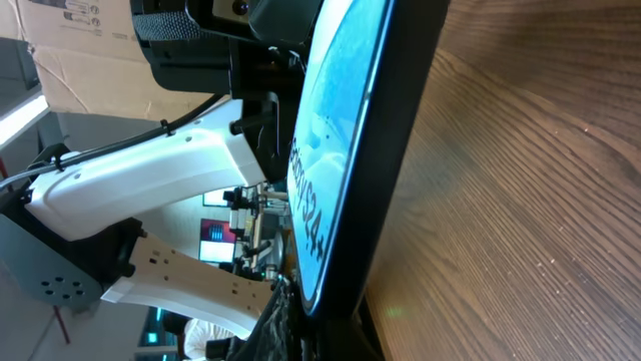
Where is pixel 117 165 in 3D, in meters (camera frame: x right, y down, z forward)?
(-0.154, -0.010, 0.249)

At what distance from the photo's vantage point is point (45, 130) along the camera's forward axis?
9.910 ft

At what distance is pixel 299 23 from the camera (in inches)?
4.13

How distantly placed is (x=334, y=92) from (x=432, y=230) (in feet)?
1.059

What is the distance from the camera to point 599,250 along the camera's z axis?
191 millimetres

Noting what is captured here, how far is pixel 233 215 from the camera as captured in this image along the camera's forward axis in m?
3.337

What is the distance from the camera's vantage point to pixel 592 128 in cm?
20.1

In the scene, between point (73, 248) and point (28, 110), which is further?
point (28, 110)

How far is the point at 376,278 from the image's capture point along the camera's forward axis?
0.486 metres

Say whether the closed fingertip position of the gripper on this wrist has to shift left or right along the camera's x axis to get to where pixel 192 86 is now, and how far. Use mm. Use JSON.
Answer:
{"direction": "left", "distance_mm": 83}

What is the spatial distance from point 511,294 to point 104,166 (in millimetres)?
331

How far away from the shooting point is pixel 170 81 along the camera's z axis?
0.690ft

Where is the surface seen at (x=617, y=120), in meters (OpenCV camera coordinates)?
(0.175, -0.034, 0.188)

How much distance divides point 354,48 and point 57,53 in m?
0.976

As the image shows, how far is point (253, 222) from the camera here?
318.7cm

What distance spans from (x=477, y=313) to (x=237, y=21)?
0.290 m

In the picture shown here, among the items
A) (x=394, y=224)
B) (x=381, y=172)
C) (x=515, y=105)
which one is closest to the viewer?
(x=381, y=172)

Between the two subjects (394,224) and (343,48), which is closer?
(343,48)

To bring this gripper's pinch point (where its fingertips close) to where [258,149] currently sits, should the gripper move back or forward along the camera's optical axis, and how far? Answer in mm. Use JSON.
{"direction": "forward", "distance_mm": 143}

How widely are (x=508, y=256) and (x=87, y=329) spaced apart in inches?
179.66

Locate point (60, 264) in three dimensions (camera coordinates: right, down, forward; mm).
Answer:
(-218, 72, 273)

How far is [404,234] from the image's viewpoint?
0.414 metres

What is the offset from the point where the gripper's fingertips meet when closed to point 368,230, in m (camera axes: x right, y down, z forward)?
(0.008, -0.026, -0.041)

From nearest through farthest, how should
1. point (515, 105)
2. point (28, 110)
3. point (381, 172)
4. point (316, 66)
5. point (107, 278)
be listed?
point (381, 172) → point (316, 66) → point (515, 105) → point (107, 278) → point (28, 110)

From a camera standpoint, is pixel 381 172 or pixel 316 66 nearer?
pixel 381 172

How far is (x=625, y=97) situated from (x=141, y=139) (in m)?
0.330

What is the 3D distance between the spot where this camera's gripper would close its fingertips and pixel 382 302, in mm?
398
